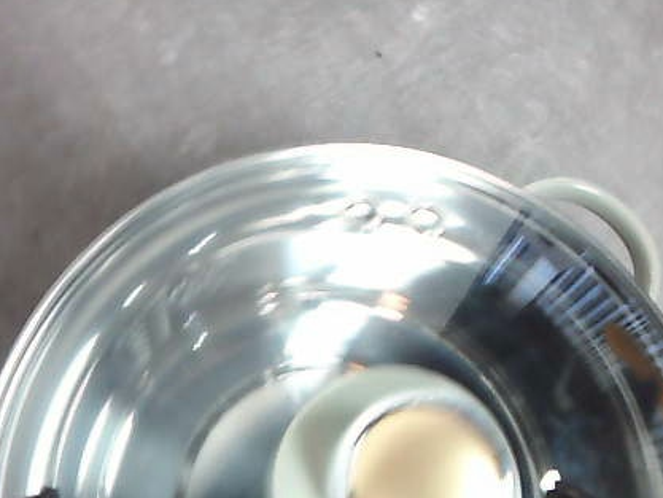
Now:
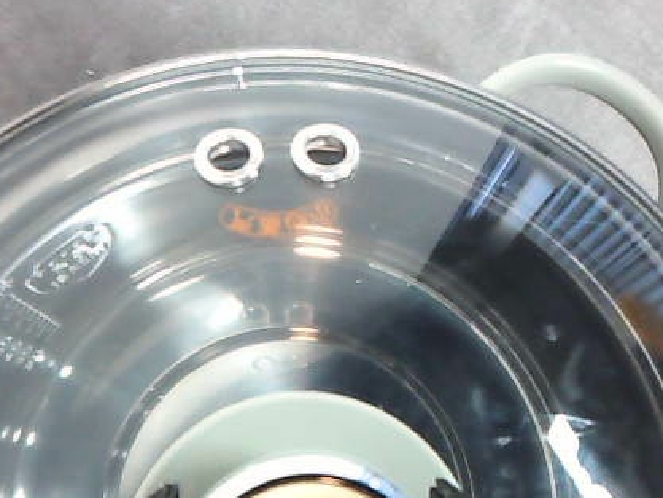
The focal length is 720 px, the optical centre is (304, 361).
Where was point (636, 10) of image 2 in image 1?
[609, 157]
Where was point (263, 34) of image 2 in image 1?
[320, 137]
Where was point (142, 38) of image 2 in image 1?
[224, 127]
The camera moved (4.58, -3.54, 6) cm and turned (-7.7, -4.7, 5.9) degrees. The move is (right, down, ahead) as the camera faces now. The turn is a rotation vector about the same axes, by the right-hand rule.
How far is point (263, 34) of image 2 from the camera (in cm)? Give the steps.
In image 1: (320, 137)
Lens distortion: small
Corrected for the turn = (320, 137) rotated by (7.7, 4.7, -5.9) degrees = (352, 21)
Parallax in x = 352 − 263 = 89 px
Pixels from centre = 352 − 304 = 48 px
Depth = (focal length × move right − pixels from centre × move ahead) ÷ parallax = (720 × 4.58 − 48 × 6) ÷ 89 = (3297.6 − 288) ÷ 89 = 3009.6 ÷ 89 = 33.8 cm
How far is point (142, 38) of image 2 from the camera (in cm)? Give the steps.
In image 1: (224, 127)
Lens distortion: small
Corrected for the turn = (224, 127) rotated by (7.7, 4.7, -5.9) degrees = (251, 24)
Parallax in x = 251 − 142 = 109 px
Pixels from centre = 251 − 304 = -53 px
Depth = (focal length × move right − pixels from centre × move ahead) ÷ parallax = (720 × 4.58 − (-53) × 6) ÷ 109 = (3297.6 − (-318)) ÷ 109 = 3615.6 ÷ 109 = 33.2 cm
